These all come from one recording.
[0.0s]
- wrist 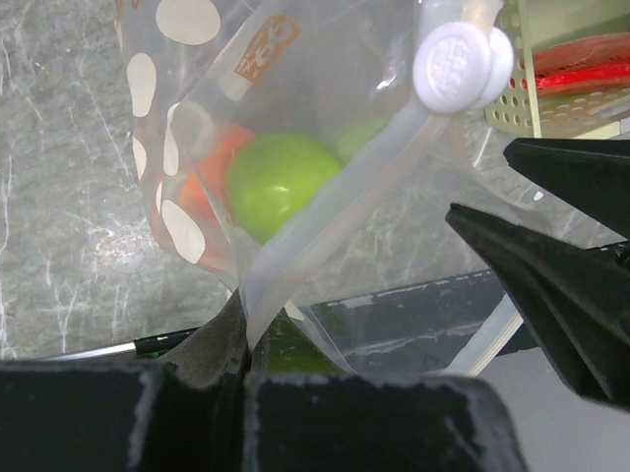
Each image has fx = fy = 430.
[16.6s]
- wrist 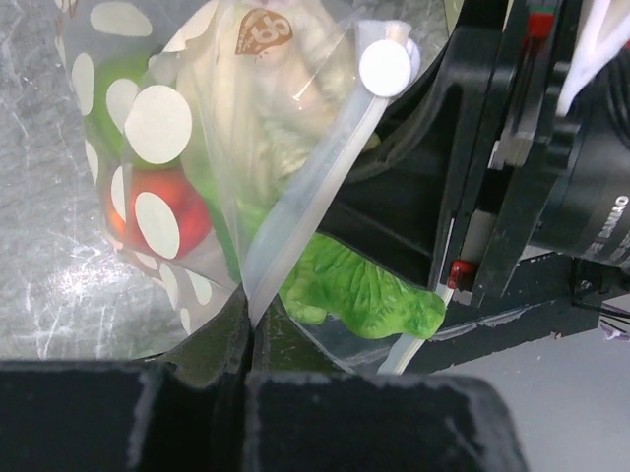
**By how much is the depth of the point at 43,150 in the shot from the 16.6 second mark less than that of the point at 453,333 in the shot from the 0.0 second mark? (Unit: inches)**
6.4 in

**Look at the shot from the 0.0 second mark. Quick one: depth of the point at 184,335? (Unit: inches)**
about 16.9 in

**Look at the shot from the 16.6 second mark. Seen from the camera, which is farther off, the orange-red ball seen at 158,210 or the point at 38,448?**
the orange-red ball seen at 158,210

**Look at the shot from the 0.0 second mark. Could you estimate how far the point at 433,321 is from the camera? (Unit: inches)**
about 18.8 in

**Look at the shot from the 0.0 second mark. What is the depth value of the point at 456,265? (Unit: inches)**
about 18.1 in

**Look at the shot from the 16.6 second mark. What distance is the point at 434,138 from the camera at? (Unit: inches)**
about 5.2 in

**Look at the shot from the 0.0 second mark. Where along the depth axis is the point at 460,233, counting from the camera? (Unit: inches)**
about 6.5 in

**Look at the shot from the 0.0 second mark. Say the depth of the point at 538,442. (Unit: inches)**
about 23.3 in

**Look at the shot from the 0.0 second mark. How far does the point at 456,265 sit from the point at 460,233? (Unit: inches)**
about 12.2 in

